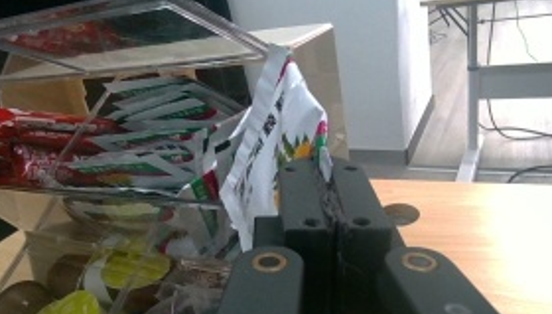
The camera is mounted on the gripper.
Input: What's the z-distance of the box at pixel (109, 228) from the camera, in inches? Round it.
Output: 14 in
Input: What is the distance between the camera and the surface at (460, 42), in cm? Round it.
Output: 369 cm
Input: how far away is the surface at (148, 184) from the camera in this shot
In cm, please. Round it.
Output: 24 cm
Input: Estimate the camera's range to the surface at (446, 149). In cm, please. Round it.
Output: 203 cm
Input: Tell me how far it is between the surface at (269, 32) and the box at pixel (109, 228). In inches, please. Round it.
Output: 8 in
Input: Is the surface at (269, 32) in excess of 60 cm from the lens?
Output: no
